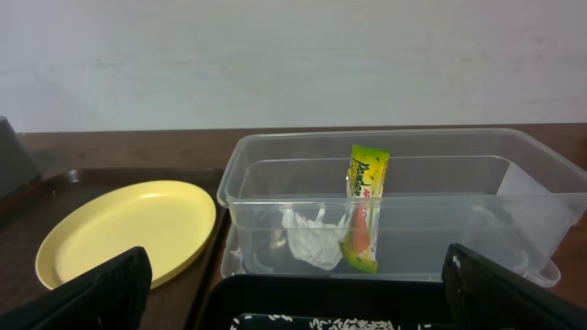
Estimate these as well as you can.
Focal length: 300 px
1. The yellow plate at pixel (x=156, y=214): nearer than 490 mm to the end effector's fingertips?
Yes.
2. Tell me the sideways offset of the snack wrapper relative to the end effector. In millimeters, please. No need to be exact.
80 mm to the right.
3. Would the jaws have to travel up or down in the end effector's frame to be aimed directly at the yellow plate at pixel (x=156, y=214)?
Down.
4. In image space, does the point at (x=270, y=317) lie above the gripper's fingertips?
No.
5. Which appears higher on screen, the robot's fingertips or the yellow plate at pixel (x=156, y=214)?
The yellow plate at pixel (x=156, y=214).
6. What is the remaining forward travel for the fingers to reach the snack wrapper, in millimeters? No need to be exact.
218 mm.
